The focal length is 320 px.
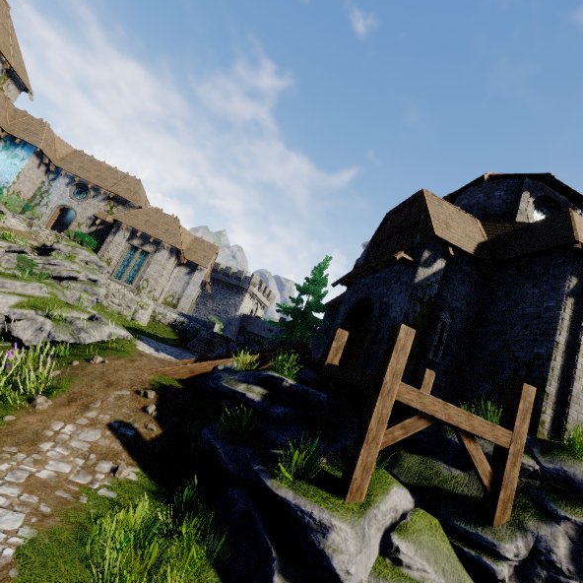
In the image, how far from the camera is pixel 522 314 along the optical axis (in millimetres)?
10481

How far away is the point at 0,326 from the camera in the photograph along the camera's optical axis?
11240 mm

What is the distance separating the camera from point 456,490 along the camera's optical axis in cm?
677

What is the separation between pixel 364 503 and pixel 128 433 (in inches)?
221

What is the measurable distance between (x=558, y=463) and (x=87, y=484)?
959 centimetres

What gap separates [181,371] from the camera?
10.5 m

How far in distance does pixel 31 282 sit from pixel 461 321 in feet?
56.2

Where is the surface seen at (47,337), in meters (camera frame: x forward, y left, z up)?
(11.08, 8.73, -1.63)

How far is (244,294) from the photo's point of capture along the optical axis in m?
54.0

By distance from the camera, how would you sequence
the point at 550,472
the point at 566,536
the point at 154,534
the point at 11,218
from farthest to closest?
the point at 11,218, the point at 550,472, the point at 566,536, the point at 154,534

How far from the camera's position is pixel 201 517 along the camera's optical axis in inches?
220

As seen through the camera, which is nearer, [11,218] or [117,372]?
[117,372]

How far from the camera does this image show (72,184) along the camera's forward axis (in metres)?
31.1

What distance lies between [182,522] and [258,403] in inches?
104

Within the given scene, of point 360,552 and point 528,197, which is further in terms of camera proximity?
point 528,197

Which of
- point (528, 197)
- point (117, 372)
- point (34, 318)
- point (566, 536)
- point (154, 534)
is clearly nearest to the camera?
point (154, 534)

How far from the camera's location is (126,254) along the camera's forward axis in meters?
28.9

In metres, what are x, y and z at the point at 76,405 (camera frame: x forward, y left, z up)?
(7.84, 5.43, -2.86)

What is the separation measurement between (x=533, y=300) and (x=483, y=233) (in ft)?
14.9

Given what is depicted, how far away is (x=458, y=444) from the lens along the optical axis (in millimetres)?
7651

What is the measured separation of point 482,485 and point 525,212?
13.1 metres

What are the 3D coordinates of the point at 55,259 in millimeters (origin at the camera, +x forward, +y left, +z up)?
(20991, 16026, 2177)
